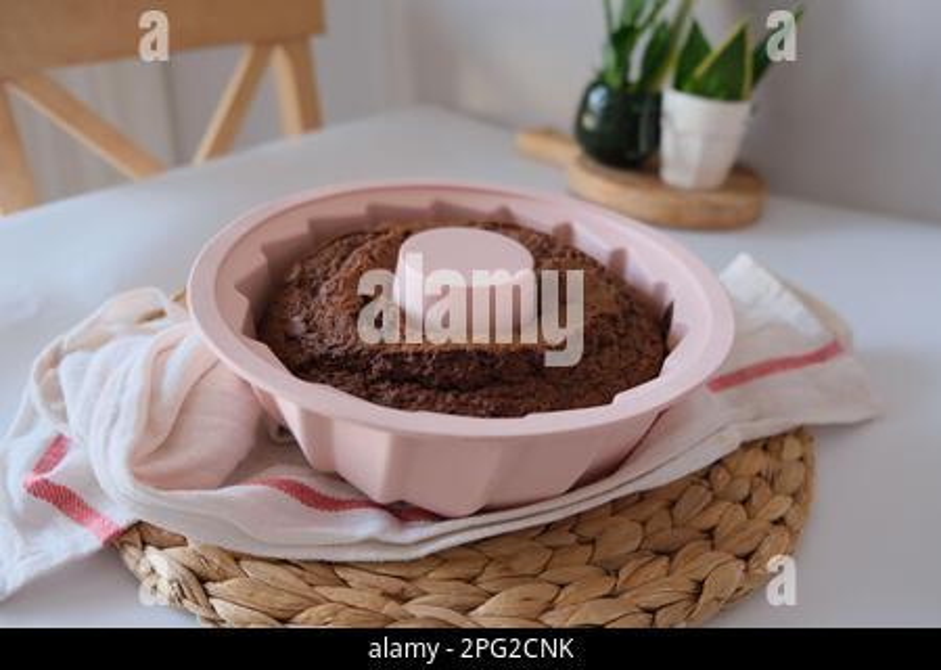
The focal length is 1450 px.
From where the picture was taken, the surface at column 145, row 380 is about 78.2 centimeters away.
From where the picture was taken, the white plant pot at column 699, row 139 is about 108.5 centimeters away.
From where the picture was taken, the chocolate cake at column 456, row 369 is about 75.5 centimeters away.
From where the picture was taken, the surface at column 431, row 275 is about 78.0 centimeters away.
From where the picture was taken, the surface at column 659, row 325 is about 83.2 centimeters away.
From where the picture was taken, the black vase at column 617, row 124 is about 112.8 centimeters away.
